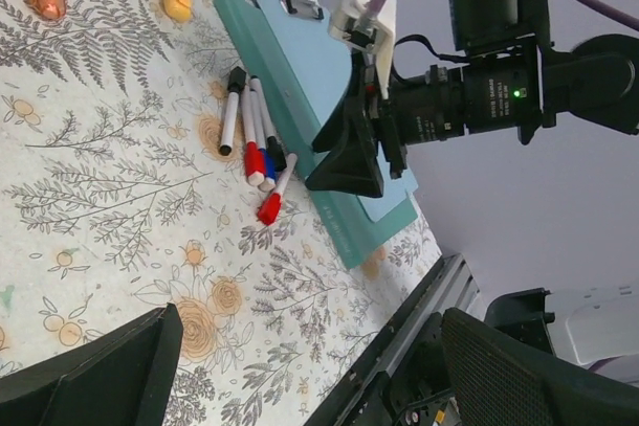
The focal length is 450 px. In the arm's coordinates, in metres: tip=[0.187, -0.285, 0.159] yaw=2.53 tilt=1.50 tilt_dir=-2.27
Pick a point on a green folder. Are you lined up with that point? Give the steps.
Green folder: pixel (359, 234)
Spot straight below the gripper: (89, 397)
Gap right in the image ≈ 0.235 m
Gap up in the image ≈ 0.227 m
Image right, in the arm's axes = (cos(yaw), sin(yaw)) = (cos(2.53), sin(2.53)) = (-0.819, 0.574)
Image up, in the arm's axes = (-sin(yaw), cos(yaw)) = (-0.574, -0.819)
Move = gap right × image right + gap up × image up = 0.235 × (-0.819, 0.574) + 0.227 × (-0.574, -0.819) = (-0.323, -0.051) m
Goal = tip + move = (0.187, -0.285) + (-0.323, -0.051) = (-0.136, -0.336) m
Distance to move = √((-0.323)² + (-0.051)²) = 0.327 m
Lined up (within 0.02 m)? 0.327 ≥ 0.02, so no
